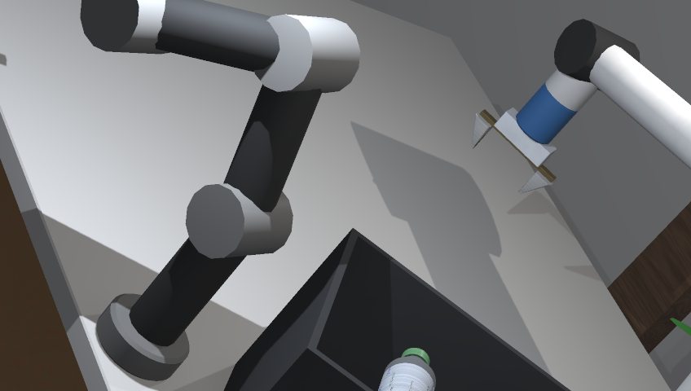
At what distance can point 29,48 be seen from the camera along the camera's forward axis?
2.327m

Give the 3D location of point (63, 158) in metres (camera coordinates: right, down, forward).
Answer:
(-0.324, -0.042, 2.190)

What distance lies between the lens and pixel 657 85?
2.347m

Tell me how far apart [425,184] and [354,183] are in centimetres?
17.4

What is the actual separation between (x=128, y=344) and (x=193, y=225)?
148mm

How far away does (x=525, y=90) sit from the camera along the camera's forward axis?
4476mm

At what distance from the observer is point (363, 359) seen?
206.1cm

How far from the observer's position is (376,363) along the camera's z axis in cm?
206.1

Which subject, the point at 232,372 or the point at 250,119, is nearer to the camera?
the point at 250,119

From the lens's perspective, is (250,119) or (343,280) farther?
(343,280)

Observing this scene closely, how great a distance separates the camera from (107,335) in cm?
196.1

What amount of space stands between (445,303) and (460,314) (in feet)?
0.068

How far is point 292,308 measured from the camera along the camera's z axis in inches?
78.87

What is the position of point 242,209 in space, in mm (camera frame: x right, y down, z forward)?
(-101, 14, 1867)

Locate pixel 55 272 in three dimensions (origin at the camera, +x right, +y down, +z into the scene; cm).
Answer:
(-31.0, 8.2, 203.7)

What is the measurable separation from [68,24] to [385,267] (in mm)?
649

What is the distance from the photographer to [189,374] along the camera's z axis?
6.665 feet

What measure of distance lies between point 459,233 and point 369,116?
0.235 m

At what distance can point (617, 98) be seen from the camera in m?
2.386

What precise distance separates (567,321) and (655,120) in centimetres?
48.4
